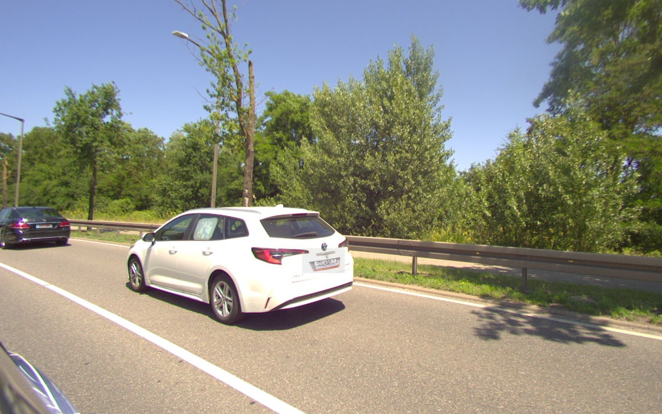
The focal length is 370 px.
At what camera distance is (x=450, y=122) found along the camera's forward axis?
46.7ft

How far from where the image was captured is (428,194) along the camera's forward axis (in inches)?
521

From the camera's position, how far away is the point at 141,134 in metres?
42.6

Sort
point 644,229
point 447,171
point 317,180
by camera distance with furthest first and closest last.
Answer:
point 317,180 → point 447,171 → point 644,229

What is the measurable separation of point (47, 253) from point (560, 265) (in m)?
14.0

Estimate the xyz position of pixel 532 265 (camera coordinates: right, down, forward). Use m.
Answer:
(3.01, 0.85, 5.44)

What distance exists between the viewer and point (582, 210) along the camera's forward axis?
10657mm

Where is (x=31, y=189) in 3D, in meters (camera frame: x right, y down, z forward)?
(-32.57, -1.87, 40.08)

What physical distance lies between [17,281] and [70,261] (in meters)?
2.70

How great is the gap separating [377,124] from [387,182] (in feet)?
7.07

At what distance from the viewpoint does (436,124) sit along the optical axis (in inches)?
592

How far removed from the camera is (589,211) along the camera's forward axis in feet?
34.2

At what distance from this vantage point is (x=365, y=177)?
1507 cm

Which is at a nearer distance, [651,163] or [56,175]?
[651,163]

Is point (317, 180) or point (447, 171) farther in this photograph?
point (317, 180)

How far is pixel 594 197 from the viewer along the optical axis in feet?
32.6

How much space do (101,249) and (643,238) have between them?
18.9 metres

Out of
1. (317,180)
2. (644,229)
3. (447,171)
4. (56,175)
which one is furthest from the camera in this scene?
(56,175)

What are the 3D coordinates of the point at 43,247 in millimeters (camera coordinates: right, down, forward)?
(-10494, 1450, 13467)

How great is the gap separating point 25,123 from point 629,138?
41.8 metres

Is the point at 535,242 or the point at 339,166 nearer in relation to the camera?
the point at 535,242

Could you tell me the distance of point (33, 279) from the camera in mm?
7556

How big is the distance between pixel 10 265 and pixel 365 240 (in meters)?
10.1
